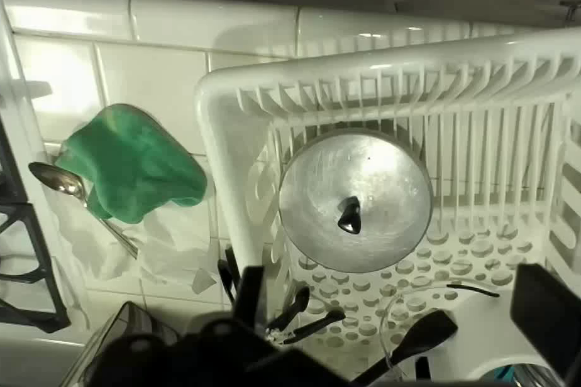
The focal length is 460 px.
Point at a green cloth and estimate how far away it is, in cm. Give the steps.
Position in the image: (122, 152)
Endpoints: (90, 121), (159, 206)
Apparent size = sqrt((159 - 90)^2 + (206 - 121)^2) = 109 px
Actual size: about 11.7 cm
Depth = focal length * actual size / apparent size = 460 * 11.7 / 109 = 49.4 cm
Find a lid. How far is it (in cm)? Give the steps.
Position in the image: (354, 203)
Endpoints: (279, 200), (431, 200)
Apparent size = 431 - 279 = 152 px
Actual size: about 15.1 cm
Depth = focal length * actual size / apparent size = 460 * 15.1 / 152 = 45.7 cm
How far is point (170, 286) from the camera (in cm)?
63.3
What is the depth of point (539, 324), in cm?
14.2
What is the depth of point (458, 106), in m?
0.43
